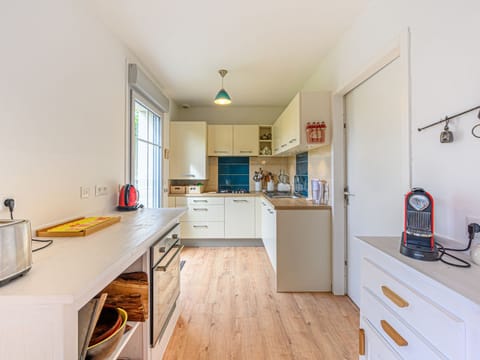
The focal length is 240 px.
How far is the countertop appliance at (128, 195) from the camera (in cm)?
215.4
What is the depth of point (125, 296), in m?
1.229
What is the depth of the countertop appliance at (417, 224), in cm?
94.9
